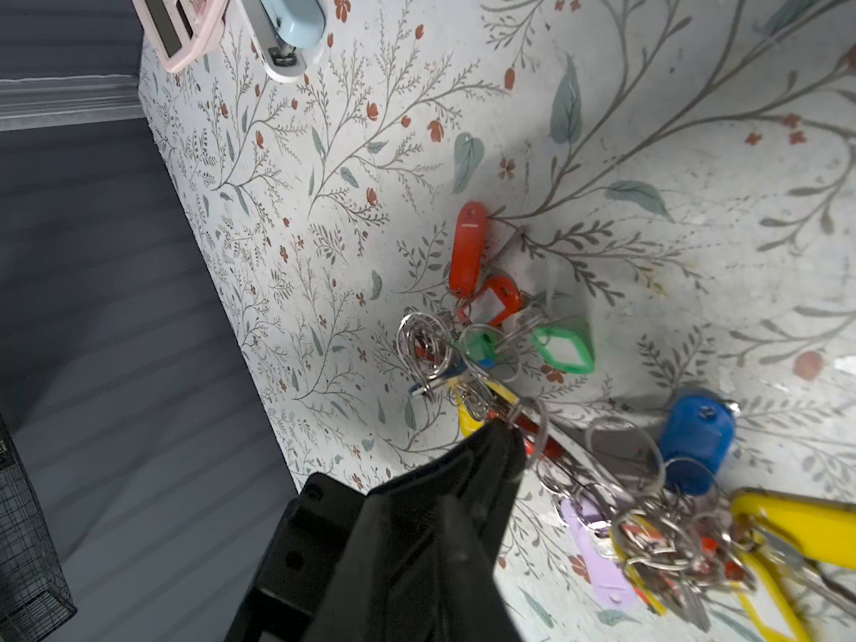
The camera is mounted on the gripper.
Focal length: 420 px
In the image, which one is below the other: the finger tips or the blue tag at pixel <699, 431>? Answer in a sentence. The finger tips appear below the blue tag at pixel <699, 431> in the image.
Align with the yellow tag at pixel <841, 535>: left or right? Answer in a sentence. Relative to the end effector, the yellow tag at pixel <841, 535> falls on the right.
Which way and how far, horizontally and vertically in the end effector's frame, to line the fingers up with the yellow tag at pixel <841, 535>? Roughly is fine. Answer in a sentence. To line the gripper up with the yellow tag at pixel <841, 535> in its own frame, it should move 15 cm right and 5 cm down.
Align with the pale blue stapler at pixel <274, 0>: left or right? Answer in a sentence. Relative to the end effector, the pale blue stapler at pixel <274, 0> falls on the left.
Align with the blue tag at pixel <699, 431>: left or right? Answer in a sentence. Relative to the end effector, the blue tag at pixel <699, 431> falls on the right.
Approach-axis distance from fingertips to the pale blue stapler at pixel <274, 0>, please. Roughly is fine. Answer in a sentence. The forward distance from the fingertips along the gripper's pointing direction to the pale blue stapler at pixel <274, 0> is 24 cm.
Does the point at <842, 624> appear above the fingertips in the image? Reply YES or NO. NO.
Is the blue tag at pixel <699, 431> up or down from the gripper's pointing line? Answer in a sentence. In the gripper frame, the vertical direction toward the blue tag at pixel <699, 431> is down.
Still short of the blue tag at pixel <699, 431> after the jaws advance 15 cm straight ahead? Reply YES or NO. NO
